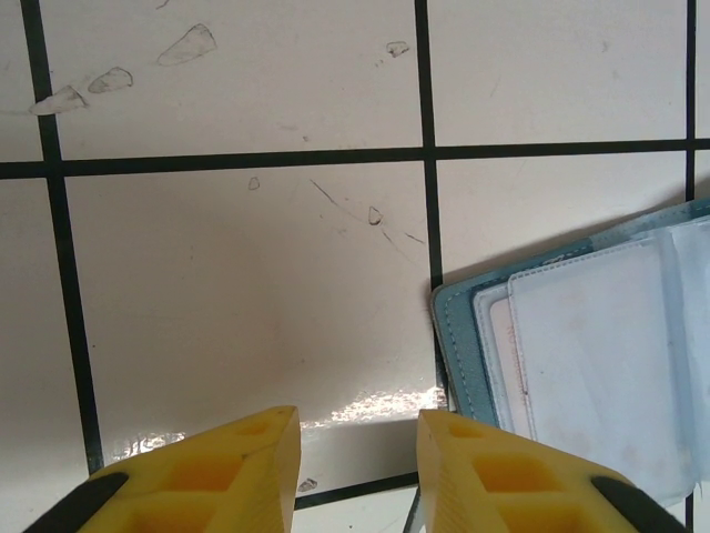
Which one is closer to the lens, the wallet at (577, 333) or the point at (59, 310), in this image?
The point at (59, 310) sits closer.
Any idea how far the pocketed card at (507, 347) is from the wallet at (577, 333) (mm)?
About 25 millimetres apart.
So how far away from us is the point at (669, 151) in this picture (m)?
About 0.151 metres.
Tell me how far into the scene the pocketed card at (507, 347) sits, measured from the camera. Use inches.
Estimated at 5.4 inches.
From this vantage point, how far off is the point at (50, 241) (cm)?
I'd say 10.8 centimetres.
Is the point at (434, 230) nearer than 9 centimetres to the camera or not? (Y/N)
N.
